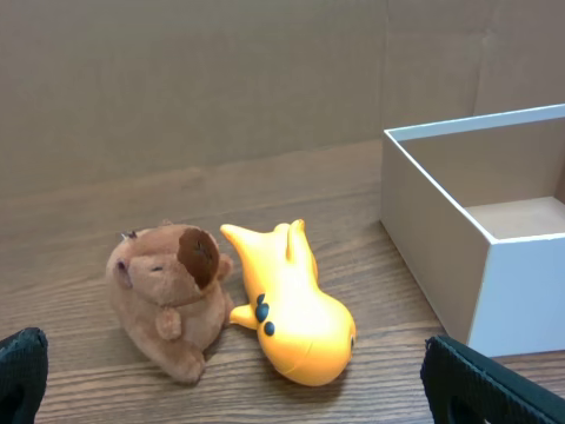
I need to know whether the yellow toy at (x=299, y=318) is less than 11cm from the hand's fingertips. no
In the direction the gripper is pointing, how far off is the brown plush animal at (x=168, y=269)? 13.4cm
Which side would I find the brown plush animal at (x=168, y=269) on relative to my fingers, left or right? left
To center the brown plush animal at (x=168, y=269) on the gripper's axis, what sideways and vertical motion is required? 4.5cm to the left and 6.8cm down
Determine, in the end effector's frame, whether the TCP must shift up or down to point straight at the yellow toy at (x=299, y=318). down
